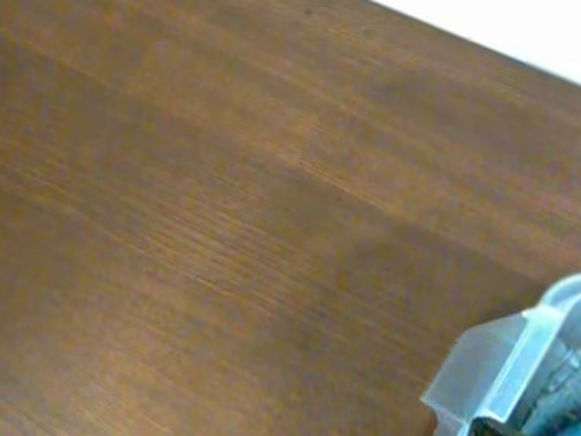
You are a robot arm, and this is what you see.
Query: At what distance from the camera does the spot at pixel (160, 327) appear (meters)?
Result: 0.40 m
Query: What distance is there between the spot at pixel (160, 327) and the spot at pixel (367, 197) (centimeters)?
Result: 18 cm
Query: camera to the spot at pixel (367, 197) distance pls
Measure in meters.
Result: 0.44 m
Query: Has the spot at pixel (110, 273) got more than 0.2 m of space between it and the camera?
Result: Yes
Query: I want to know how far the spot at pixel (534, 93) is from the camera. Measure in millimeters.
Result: 470 mm
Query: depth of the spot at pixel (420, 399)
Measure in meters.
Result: 0.41 m
